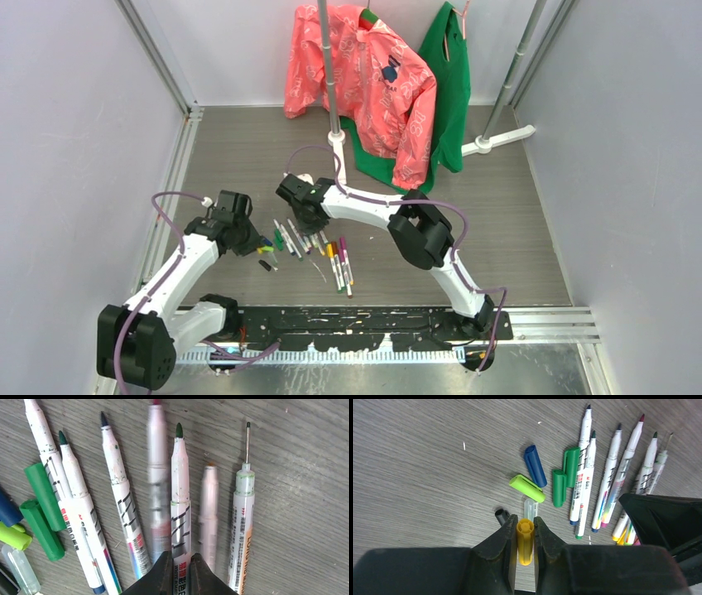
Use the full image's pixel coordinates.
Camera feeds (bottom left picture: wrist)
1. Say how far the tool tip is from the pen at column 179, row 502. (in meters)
Straight-line range from the fingertips to the pen at column 179, row 502: 0.042 meters.
